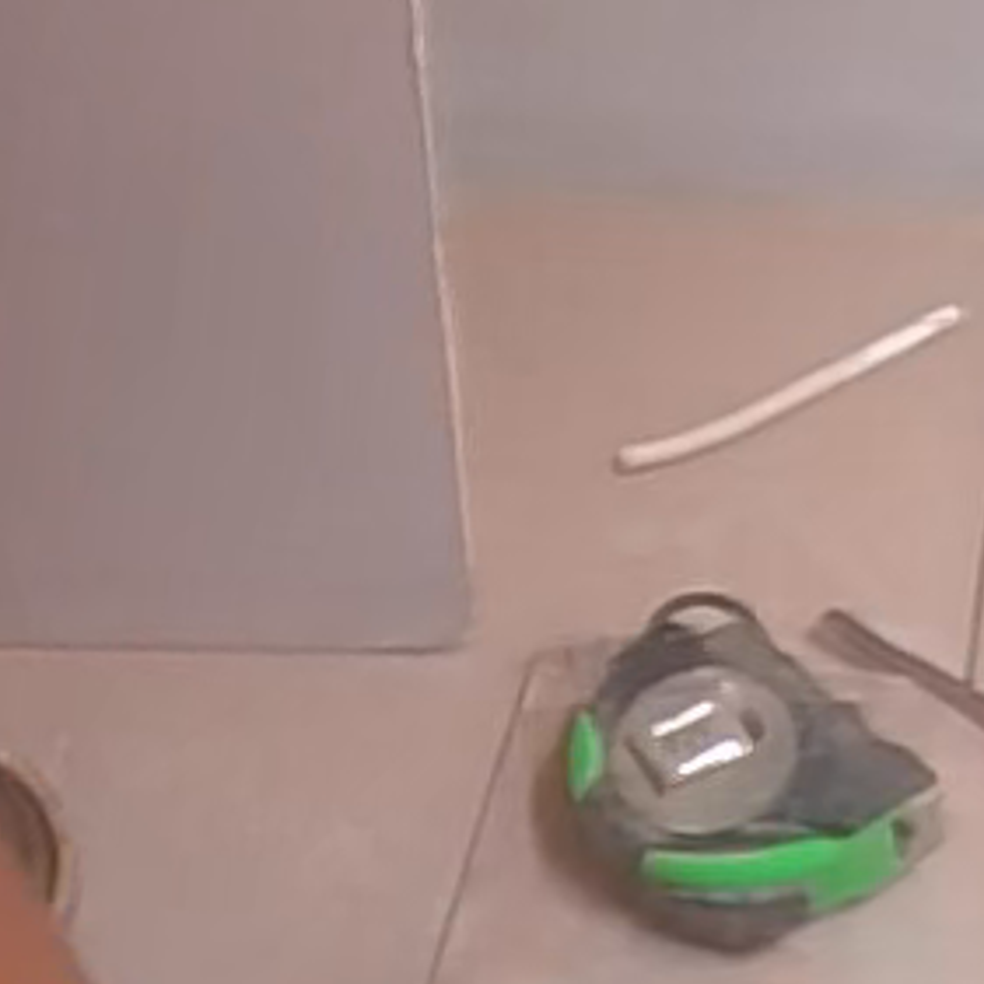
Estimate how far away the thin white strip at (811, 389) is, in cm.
70.8
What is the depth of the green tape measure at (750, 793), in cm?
57.6
